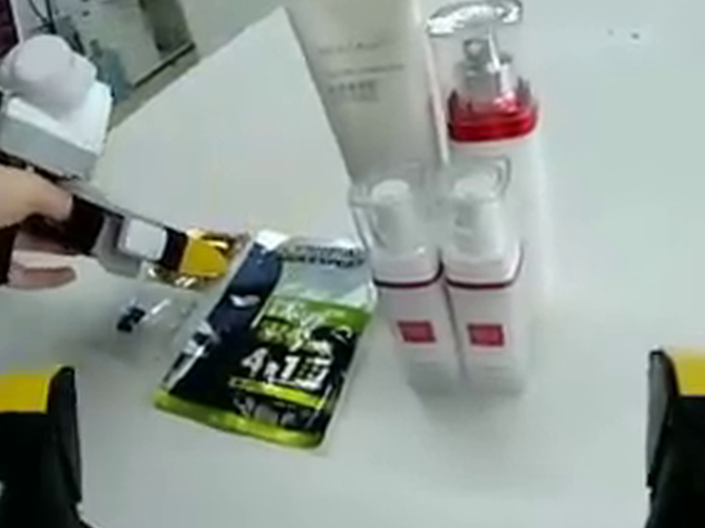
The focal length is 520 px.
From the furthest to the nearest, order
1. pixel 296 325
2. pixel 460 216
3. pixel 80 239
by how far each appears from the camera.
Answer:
pixel 296 325 → pixel 80 239 → pixel 460 216

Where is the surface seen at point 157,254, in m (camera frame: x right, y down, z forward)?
(-0.113, -0.002, 0.292)

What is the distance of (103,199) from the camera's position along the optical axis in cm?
27.8

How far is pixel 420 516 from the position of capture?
209 mm

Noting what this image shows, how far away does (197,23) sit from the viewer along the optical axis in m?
2.79

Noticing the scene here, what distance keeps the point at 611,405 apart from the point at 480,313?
88 millimetres

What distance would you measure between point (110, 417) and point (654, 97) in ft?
1.58

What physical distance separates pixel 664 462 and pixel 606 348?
0.18m

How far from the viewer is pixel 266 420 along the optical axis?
266 millimetres

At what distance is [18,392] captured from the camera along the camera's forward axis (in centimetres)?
8.8

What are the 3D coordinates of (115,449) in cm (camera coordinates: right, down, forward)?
(-13.6, 11.7, 27.3)

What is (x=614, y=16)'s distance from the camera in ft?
1.76

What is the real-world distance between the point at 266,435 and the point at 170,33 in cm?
389.3

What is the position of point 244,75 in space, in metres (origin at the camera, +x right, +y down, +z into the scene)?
(-0.162, -0.274, 0.722)

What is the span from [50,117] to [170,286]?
0.541 ft

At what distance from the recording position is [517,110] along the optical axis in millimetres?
189

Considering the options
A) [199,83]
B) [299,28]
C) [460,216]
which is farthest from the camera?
[199,83]

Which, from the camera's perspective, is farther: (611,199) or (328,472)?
(611,199)

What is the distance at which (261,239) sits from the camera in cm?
39.2

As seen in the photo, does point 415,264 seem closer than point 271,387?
Yes

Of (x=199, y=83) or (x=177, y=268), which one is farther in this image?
(x=199, y=83)

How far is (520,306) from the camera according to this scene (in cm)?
20.0

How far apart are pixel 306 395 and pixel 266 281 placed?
103mm
